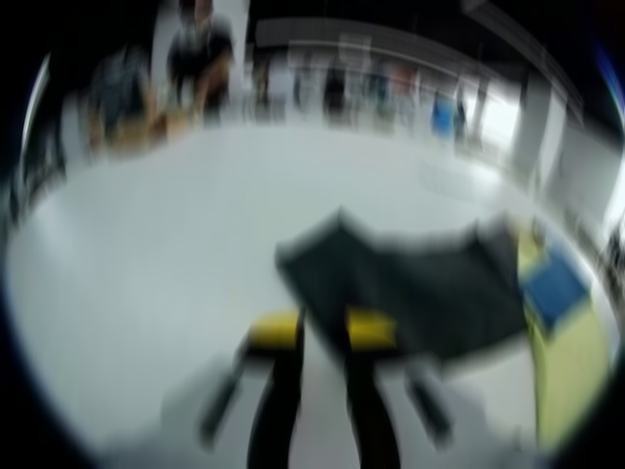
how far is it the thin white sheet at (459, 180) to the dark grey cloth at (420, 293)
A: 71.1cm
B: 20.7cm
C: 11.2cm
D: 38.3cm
D
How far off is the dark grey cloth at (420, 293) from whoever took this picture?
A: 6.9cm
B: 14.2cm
B
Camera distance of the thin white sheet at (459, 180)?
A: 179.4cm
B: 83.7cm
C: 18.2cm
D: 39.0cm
D
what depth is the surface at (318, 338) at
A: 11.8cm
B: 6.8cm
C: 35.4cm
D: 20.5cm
A
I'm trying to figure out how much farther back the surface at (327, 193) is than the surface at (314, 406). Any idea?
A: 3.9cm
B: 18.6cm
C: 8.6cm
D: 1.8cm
B
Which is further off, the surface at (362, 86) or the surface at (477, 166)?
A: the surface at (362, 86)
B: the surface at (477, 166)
A
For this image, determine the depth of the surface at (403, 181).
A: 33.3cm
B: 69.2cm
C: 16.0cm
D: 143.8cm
A
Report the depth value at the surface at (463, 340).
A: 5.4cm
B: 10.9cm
B
